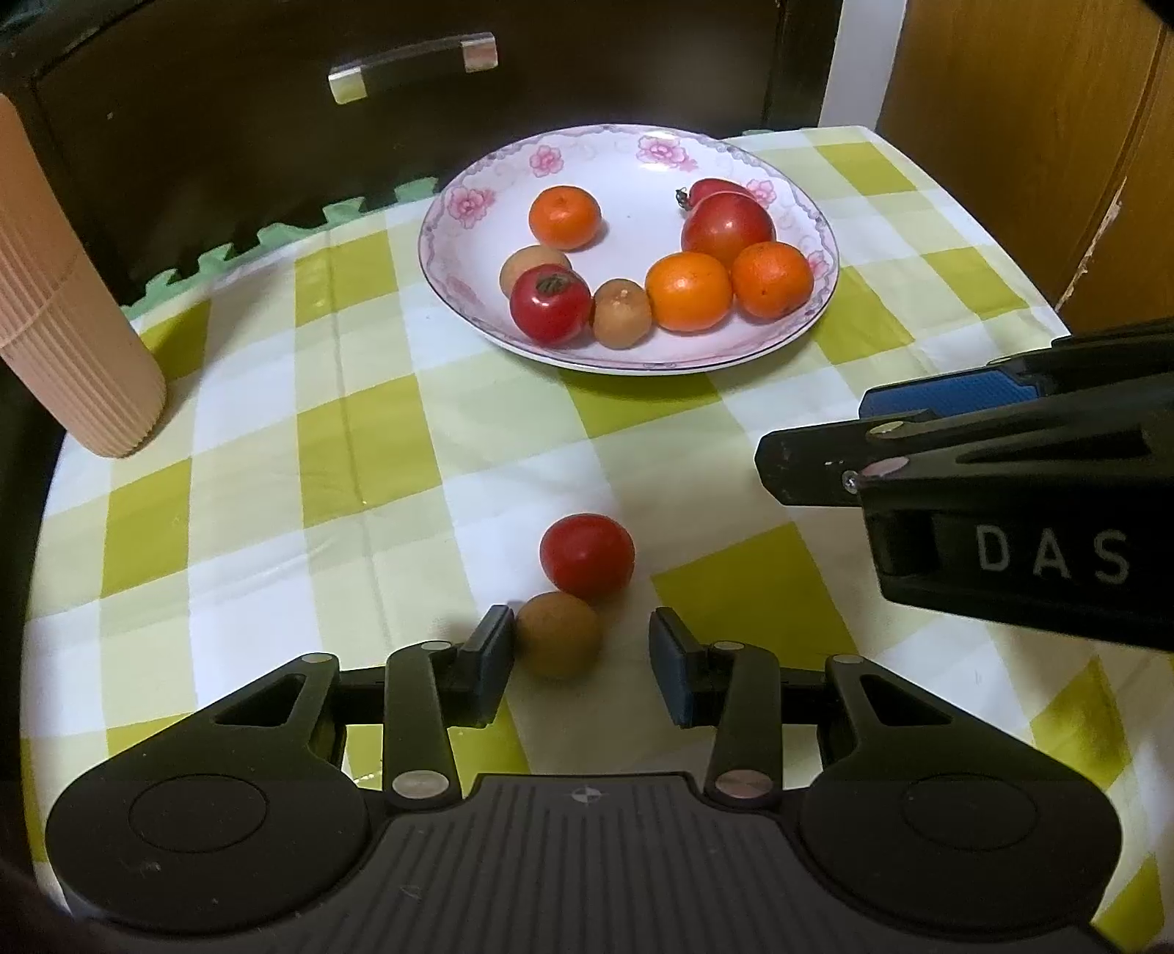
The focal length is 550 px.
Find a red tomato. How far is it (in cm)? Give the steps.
Pixel: (585, 551)
Edge pixels: (540, 556), (634, 556)
Size in pixels = 634 - 540 = 94 px
True size ≈ 2.8 cm
Distance = focal length * true size / size in pixels = 550 * 2.8 / 94 = 16.4 cm
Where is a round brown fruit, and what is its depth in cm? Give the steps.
Pixel: (621, 319)
Edge pixels: (592, 318), (650, 308)
Size in pixels = sqrt((650 - 592)^2 + (318 - 308)^2) = 59 px
True size ≈ 2.2 cm
Distance = focal length * true size / size in pixels = 550 * 2.2 / 59 = 20.5 cm
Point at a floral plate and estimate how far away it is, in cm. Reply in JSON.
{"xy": [633, 166], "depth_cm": 26.0}
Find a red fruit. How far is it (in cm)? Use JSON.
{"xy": [723, 223], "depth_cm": 19.8}
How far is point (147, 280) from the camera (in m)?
0.260
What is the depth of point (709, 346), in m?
0.209
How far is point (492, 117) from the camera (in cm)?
26.4
